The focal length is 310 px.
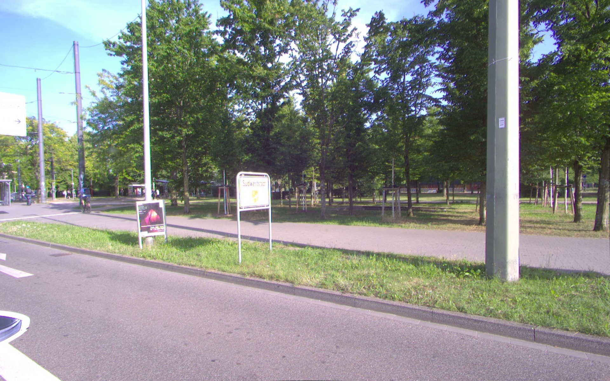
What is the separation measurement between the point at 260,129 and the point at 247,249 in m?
8.56

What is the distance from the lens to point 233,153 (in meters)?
16.1

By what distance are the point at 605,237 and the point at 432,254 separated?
5128 millimetres

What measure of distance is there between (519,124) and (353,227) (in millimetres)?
6198

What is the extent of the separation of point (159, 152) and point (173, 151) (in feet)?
11.7

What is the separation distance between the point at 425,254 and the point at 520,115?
3.06 metres

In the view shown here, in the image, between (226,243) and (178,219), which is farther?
(178,219)

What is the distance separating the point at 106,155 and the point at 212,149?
902 centimetres

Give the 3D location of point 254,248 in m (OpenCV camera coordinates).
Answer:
(-1.17, 1.17, 7.25)

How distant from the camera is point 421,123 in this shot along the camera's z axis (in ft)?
38.8

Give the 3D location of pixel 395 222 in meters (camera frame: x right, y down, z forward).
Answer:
(3.26, 0.91, 11.25)

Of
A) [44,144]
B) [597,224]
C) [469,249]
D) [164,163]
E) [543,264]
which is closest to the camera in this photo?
[543,264]

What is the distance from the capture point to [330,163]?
43.6 ft

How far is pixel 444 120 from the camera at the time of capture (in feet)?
32.0

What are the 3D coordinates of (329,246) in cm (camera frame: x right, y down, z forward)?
(57, 114, 729)

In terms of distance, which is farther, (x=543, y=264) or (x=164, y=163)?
(x=164, y=163)

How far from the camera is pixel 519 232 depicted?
15.0ft

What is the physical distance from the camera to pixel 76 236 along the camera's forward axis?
32.7 feet

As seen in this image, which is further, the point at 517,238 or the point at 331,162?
the point at 331,162

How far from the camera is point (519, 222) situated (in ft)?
14.9

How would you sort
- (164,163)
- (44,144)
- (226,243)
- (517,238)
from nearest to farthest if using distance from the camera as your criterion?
(517,238) → (226,243) → (164,163) → (44,144)

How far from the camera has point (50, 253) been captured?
848cm

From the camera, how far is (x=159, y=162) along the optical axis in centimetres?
1762
